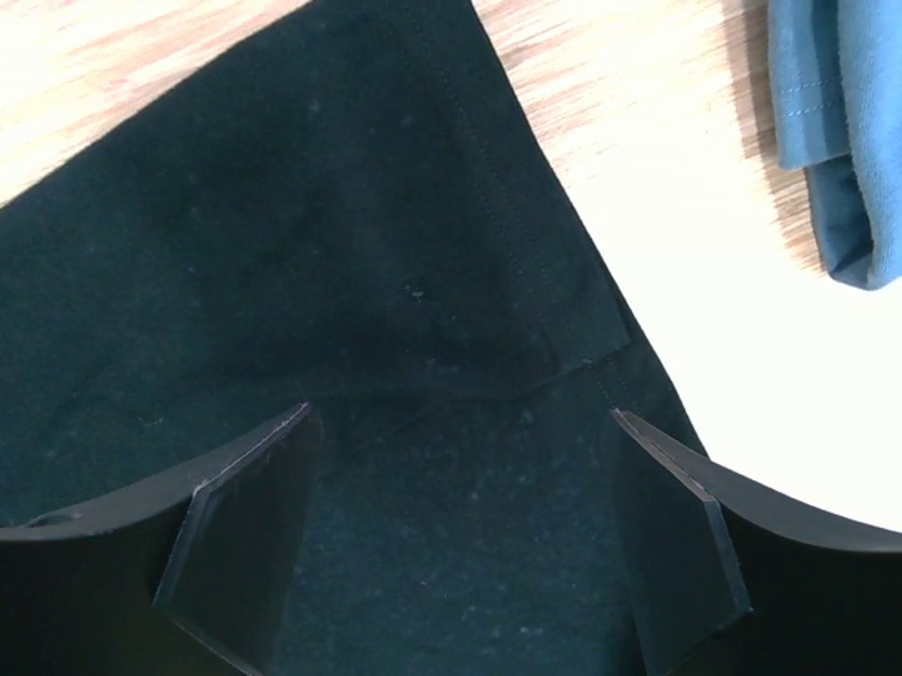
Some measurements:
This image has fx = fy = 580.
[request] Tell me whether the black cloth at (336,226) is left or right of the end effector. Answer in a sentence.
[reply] To center on the black cloth at (336,226), the arm must translate left.
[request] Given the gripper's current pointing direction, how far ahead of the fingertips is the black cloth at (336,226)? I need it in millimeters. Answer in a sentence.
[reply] Only counting the approach direction, the black cloth at (336,226) is forward of the fingertip plane by 61 millimeters.
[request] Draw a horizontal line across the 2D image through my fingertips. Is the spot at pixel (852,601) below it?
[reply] Yes.
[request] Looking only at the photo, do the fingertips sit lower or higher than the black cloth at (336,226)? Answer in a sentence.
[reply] The fingertips are lower in the photo.
